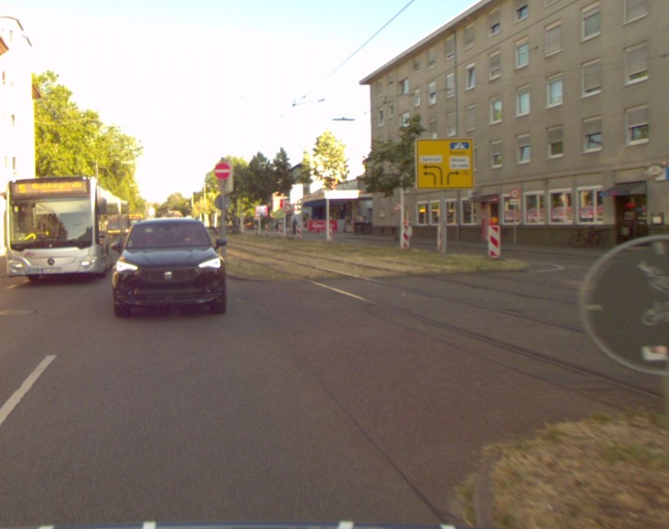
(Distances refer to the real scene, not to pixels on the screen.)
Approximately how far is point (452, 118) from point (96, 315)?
38330 mm

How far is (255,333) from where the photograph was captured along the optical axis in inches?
339

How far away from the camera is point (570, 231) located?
35.0 meters

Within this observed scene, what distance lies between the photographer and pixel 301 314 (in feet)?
34.4

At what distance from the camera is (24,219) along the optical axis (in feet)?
49.8

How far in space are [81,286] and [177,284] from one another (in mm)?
6925

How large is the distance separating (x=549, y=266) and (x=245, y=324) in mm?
15769

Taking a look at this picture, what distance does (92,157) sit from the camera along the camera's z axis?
56.9m

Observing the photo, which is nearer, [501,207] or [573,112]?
[573,112]

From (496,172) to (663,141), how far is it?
37.6ft

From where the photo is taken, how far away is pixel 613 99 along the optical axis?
104ft

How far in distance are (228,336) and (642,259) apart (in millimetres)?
22232

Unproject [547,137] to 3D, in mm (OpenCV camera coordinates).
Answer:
(10300, -6894, 35880)

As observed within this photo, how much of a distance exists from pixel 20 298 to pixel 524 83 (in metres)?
32.2

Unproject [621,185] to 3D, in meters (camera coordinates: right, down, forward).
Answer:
(11.90, -3.66, 31.60)

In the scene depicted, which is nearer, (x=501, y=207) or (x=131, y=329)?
(x=131, y=329)

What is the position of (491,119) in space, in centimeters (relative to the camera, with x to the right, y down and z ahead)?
(864, -908, 4043)

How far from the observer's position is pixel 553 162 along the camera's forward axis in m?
35.6

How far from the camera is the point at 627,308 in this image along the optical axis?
3.34 metres

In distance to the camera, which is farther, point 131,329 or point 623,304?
point 131,329

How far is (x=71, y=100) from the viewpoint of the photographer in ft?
186

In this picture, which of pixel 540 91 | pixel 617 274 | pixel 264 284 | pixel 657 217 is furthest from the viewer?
pixel 540 91

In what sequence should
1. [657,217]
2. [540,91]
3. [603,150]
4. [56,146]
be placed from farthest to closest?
[56,146]
[540,91]
[603,150]
[657,217]
